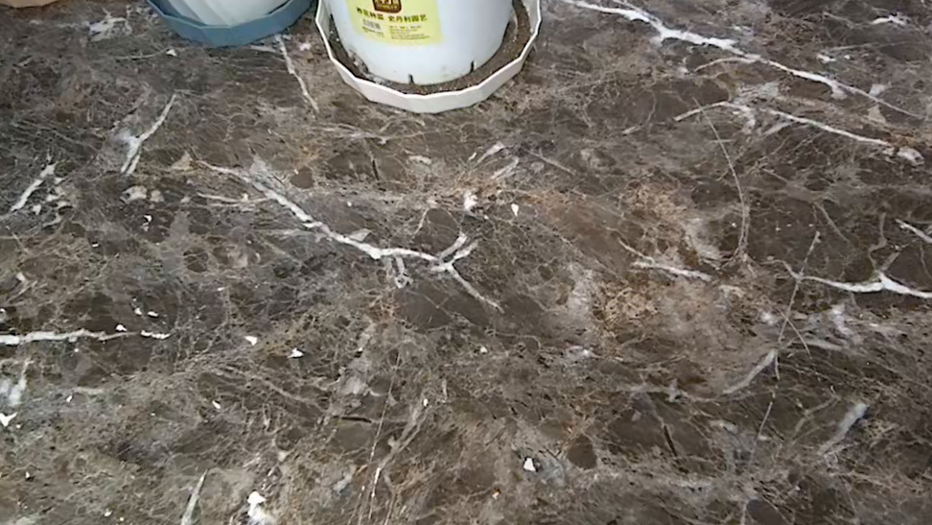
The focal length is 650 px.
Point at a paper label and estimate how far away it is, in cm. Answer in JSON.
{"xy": [391, 3], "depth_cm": 40.5}
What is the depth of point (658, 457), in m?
0.355
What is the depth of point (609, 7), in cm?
51.1
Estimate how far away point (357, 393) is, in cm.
37.1
